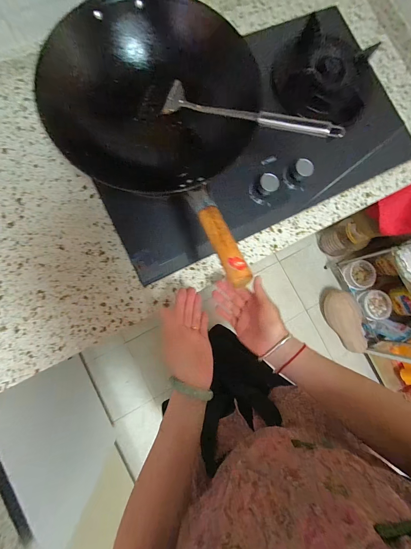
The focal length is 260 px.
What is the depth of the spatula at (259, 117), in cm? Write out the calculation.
Opposite edges: (163, 103), (345, 131)
Actual size: about 30.1 cm
Size in the image = sqrt((345 - 163)^2 + (131 - 103)^2) = 184 px
Depth = focal length * actual size / size in the image = 260 * 30.1 / 184 = 42.5 cm
